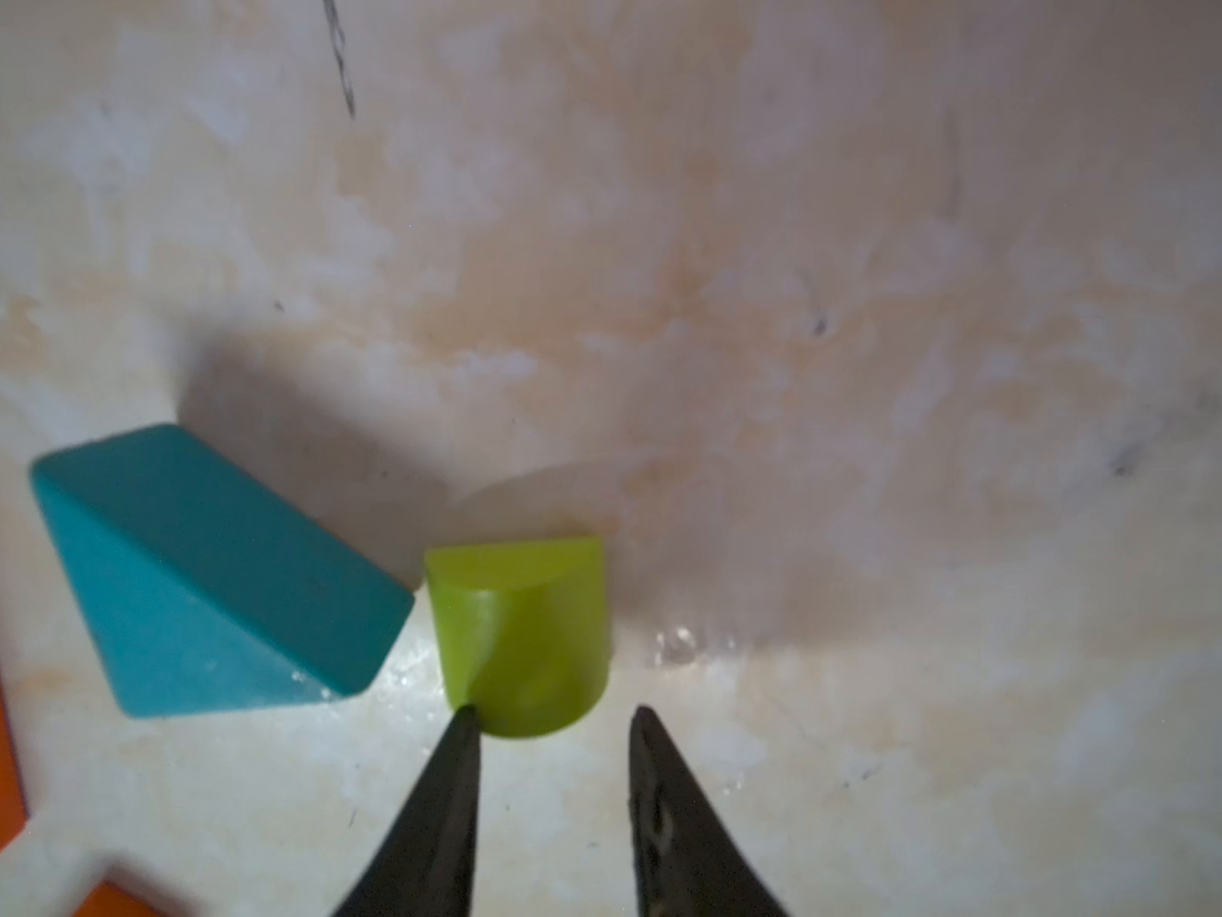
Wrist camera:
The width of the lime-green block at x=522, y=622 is 3.2 centimeters.
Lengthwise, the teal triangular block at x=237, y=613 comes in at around 5.3 centimeters.
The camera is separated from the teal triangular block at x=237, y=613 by 8.2 centimeters.
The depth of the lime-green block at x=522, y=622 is 8.9 centimeters.
